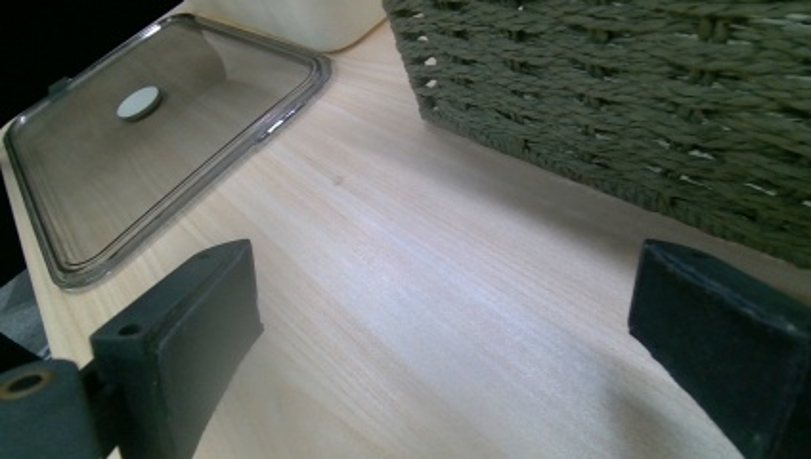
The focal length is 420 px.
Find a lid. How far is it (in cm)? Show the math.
Position in the image: (132, 136)
Opposite edges: (33, 220), (252, 34)
Size in the image = √((252 − 33)² + (220 − 34)²) = 287 px
Actual size ≈ 20.3 cm
Depth = focal length × actual size / size in the image = 420 × 20.3 / 287 = 29.7 cm
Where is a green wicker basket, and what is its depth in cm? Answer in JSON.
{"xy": [643, 94], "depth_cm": 11.4}
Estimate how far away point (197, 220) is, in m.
0.221
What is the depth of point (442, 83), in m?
0.175
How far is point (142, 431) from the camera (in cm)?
6.0
